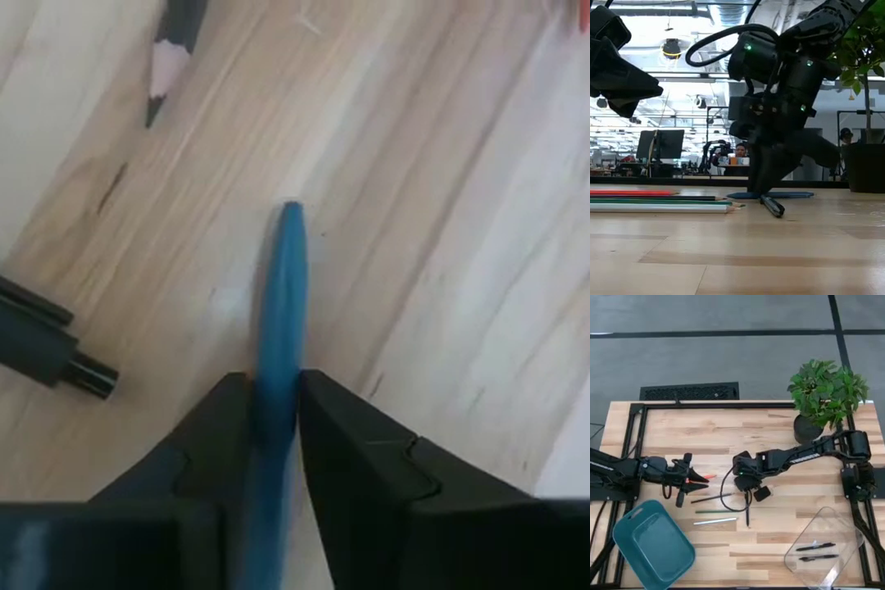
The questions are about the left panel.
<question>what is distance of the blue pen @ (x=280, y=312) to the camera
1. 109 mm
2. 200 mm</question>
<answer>1</answer>
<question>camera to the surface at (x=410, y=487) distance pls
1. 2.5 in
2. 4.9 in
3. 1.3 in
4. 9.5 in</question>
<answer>1</answer>
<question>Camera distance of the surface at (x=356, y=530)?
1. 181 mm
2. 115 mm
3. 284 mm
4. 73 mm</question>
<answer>4</answer>
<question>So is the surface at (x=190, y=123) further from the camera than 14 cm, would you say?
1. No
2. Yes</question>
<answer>1</answer>
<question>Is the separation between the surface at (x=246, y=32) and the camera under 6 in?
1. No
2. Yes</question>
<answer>2</answer>
